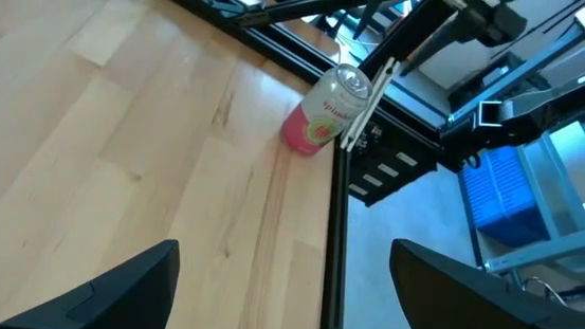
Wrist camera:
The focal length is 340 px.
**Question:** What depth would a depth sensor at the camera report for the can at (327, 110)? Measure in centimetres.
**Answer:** ~41.4 cm.

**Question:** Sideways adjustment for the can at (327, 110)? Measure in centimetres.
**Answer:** Right: 8.3 cm.

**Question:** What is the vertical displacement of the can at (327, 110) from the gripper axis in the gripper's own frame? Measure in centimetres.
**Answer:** Up: 0.9 cm.

